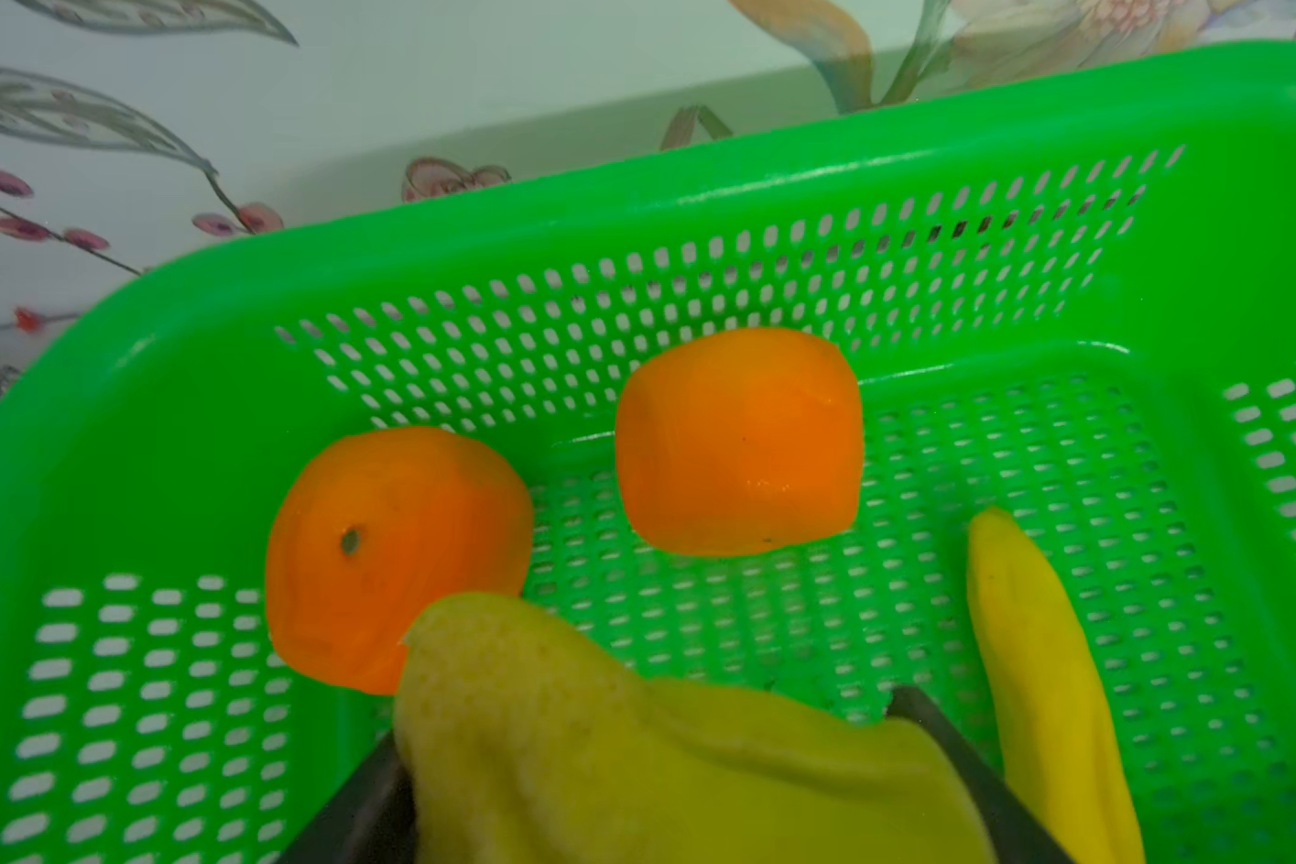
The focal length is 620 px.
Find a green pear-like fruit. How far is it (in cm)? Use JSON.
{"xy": [619, 803], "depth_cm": 6.3}
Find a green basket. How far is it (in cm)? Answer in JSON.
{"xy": [1187, 291], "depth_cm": 19.0}
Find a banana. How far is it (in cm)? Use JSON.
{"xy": [1052, 712], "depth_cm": 16.4}
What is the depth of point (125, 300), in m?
0.152
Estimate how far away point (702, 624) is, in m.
0.205
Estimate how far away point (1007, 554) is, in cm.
18.4
